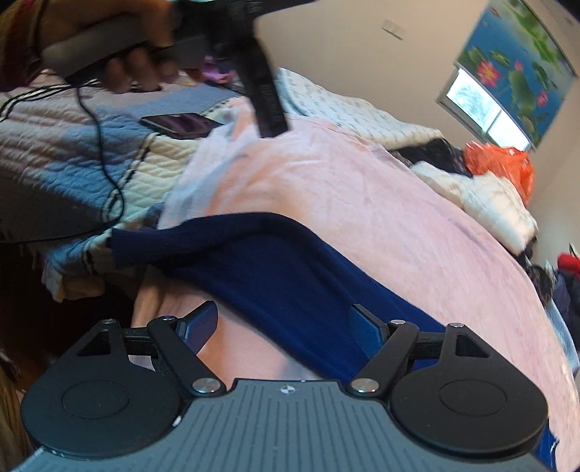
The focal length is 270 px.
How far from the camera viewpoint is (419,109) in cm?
178.0

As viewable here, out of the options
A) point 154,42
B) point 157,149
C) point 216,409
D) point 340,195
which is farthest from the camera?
point 340,195

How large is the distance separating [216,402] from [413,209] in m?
0.488

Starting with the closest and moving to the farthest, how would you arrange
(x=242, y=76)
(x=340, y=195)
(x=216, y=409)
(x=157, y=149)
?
(x=216, y=409)
(x=242, y=76)
(x=157, y=149)
(x=340, y=195)

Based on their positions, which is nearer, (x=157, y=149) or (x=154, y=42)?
(x=154, y=42)

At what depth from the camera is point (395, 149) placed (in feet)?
2.840

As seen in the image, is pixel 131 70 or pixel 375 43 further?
pixel 375 43

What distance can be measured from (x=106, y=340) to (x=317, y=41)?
2.144 meters

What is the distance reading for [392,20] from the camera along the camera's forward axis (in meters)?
1.365

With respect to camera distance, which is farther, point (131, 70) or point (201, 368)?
point (131, 70)

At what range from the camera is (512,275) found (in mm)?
515

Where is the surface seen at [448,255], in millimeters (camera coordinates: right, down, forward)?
(276, 24, 402)

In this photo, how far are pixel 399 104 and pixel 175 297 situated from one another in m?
2.187

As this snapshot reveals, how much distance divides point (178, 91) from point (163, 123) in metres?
0.266

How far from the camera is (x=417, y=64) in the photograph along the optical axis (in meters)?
1.556

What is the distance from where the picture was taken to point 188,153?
1.017ft

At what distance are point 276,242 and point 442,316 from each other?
0.737 feet

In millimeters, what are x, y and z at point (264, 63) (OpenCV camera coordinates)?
(-16, -125, 161)

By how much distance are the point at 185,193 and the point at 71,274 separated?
7.35 inches

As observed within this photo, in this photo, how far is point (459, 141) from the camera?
73.73 inches

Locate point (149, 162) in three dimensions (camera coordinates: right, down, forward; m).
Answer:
(-0.167, -0.097, 0.290)

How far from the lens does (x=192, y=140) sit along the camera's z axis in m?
0.327

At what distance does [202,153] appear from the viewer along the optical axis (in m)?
0.311
